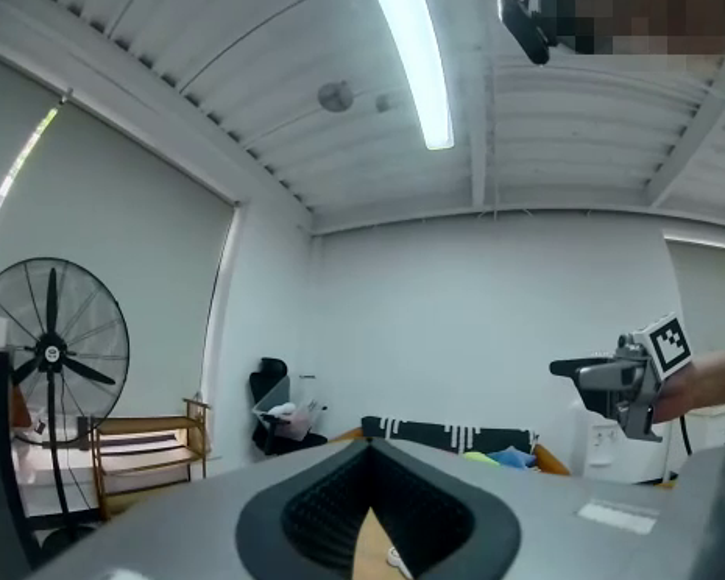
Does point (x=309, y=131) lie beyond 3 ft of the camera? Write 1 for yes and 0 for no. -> 1
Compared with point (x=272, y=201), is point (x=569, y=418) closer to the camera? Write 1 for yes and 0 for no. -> 1
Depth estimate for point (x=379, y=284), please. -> roughly 8 ft
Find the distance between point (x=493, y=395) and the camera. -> roughly 6 ft
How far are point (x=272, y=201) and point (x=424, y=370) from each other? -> roughly 7 ft
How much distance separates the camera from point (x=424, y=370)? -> roughly 7 ft
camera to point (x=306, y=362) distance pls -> roughly 8 ft
